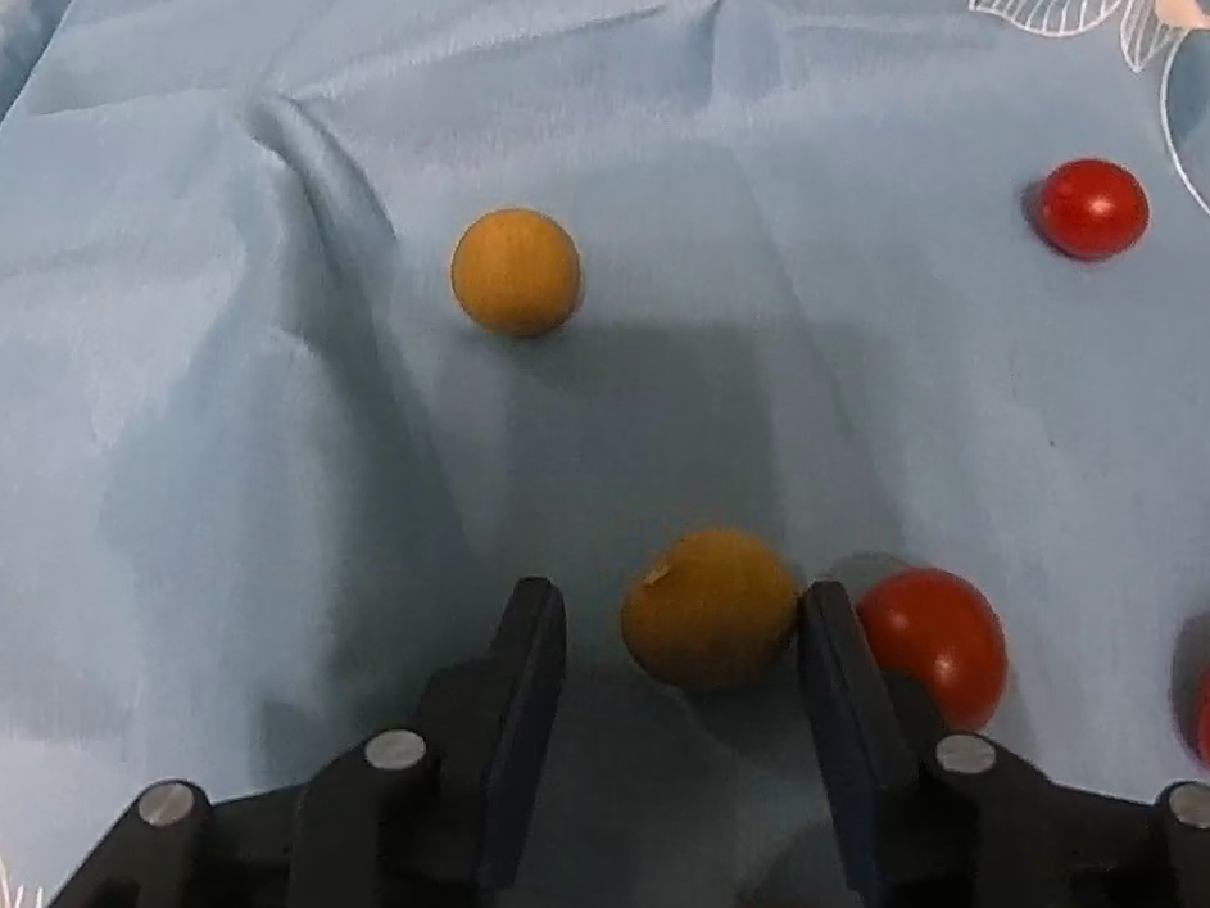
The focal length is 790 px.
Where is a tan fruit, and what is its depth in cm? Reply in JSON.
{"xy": [706, 618], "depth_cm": 10.9}
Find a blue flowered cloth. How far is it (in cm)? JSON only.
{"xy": [108, 450], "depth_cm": 12.5}
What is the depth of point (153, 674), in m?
0.111
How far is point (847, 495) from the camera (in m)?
0.144
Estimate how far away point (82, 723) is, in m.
0.104
